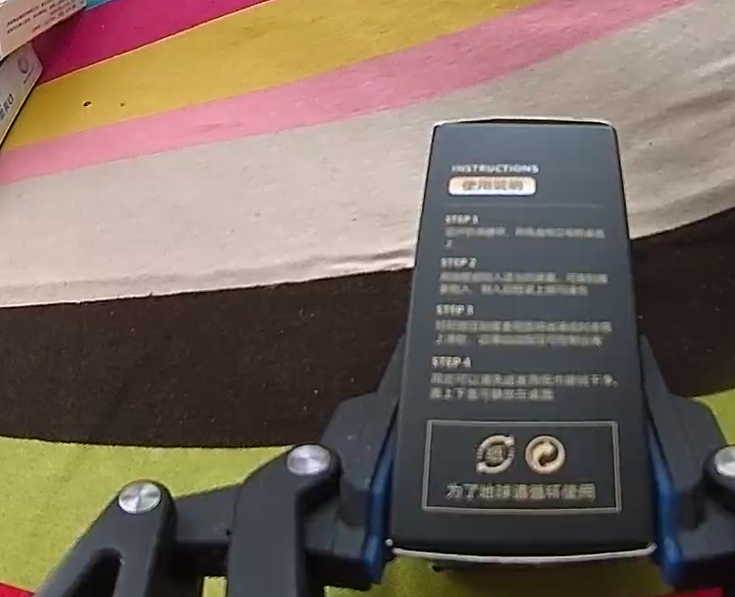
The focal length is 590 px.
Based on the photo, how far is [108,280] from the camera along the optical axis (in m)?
0.17

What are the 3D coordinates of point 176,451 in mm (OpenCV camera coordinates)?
(-48, 38, 135)

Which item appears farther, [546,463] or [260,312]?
[260,312]

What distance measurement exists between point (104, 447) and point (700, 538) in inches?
5.32

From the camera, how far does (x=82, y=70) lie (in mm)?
239

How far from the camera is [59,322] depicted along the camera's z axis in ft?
0.54

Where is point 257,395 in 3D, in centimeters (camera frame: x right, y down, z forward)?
(-2.7, 2.4, 13.8)

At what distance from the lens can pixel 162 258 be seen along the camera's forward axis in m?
0.17

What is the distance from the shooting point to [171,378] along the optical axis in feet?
0.48

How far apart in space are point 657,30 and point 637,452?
11.9 cm

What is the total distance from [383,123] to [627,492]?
0.13 m

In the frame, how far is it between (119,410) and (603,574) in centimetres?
12.1

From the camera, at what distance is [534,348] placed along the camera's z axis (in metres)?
0.09

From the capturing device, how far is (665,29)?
0.13 meters

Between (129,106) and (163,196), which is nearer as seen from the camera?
(163,196)

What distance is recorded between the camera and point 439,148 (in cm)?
10.9

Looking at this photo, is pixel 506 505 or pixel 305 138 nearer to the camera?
pixel 506 505

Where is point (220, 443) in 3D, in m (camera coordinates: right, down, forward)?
(-0.036, 0.035, 0.134)

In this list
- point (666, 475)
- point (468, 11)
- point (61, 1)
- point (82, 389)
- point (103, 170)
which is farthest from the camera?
point (61, 1)

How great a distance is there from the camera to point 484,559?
0.255 feet

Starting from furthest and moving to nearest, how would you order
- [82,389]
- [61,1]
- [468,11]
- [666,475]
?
[61,1]
[468,11]
[82,389]
[666,475]

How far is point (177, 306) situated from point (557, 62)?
0.13 metres
